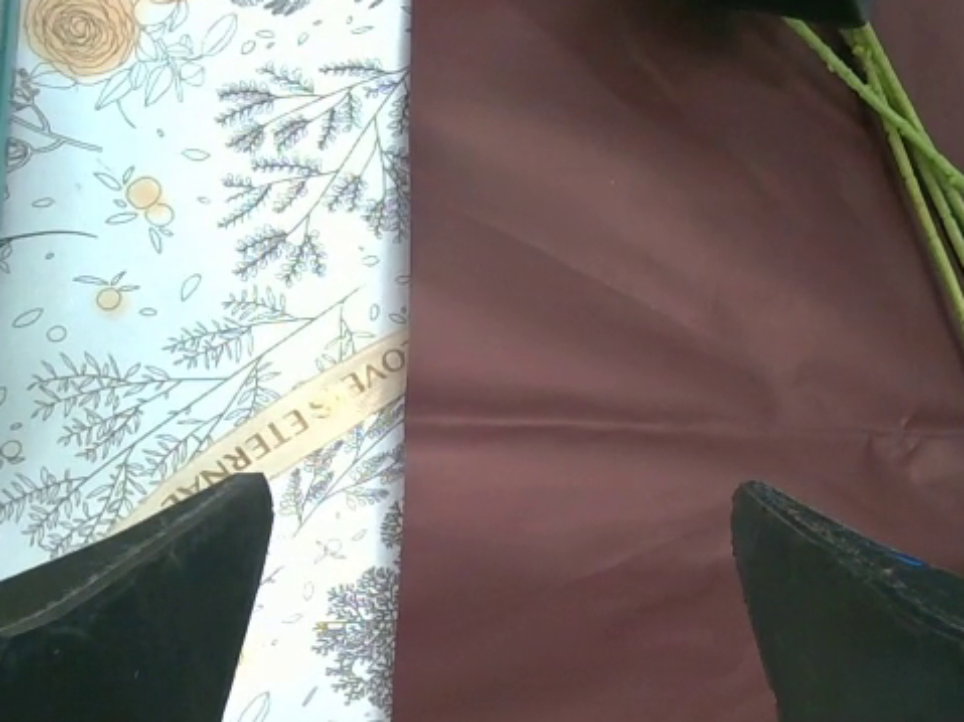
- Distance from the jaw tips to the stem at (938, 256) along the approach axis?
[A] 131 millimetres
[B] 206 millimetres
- [B] 206 millimetres
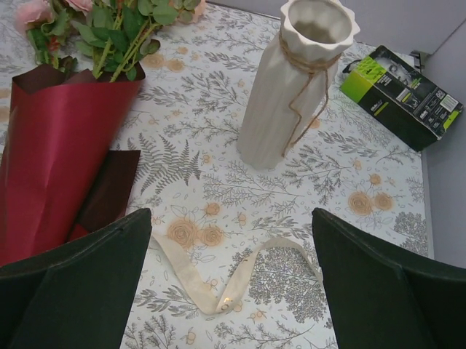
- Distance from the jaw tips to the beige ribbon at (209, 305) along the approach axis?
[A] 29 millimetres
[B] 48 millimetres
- [A] 29 millimetres
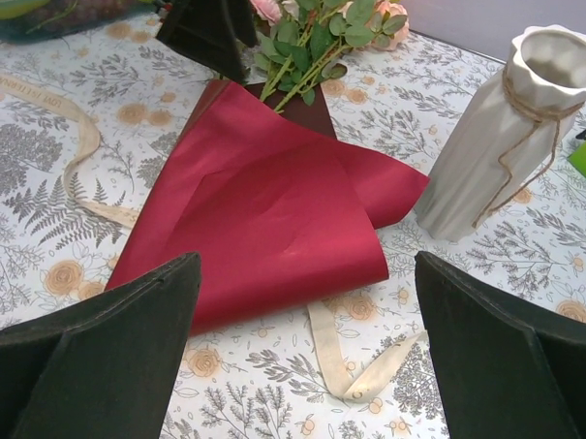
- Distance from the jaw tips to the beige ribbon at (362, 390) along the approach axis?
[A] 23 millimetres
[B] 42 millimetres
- [A] 23 millimetres
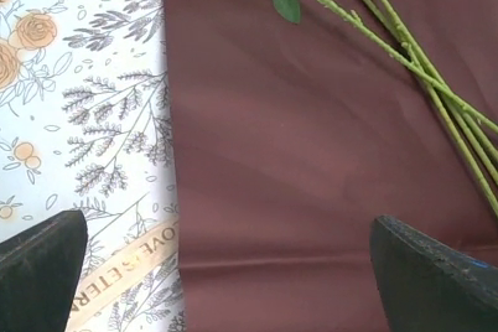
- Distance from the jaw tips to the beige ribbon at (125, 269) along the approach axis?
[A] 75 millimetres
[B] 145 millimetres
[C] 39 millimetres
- [A] 75 millimetres
